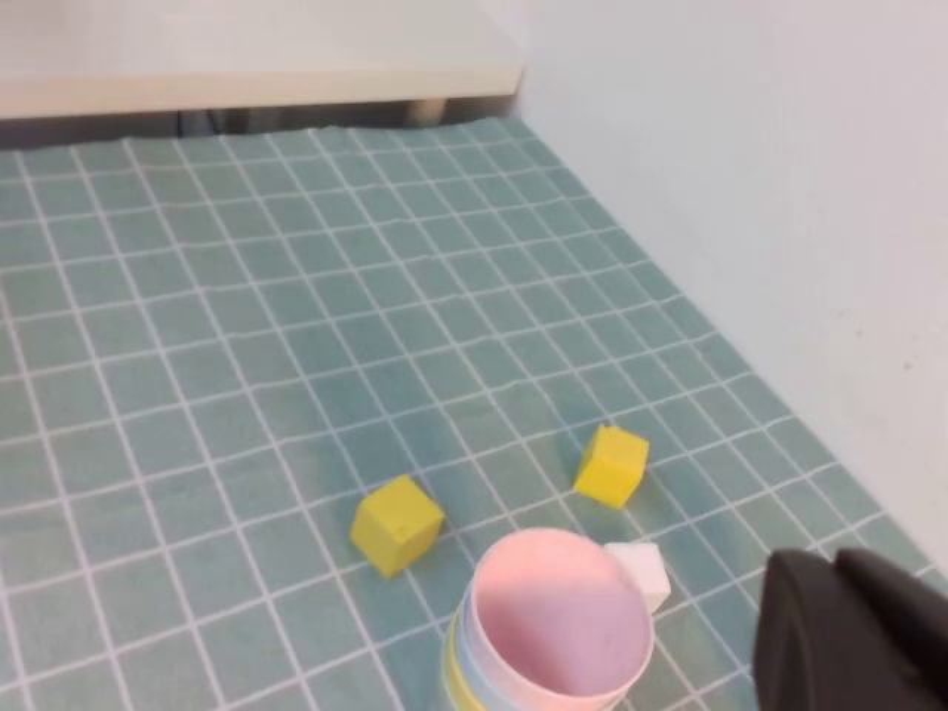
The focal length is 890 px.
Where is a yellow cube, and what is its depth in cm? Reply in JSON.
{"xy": [396, 525], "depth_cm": 47.1}
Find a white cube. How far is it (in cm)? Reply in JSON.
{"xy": [640, 559], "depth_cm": 50.4}
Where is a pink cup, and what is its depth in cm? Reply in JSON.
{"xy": [557, 621], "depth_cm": 41.2}
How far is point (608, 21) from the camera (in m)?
0.753
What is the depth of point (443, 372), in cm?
60.5
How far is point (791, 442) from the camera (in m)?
0.643
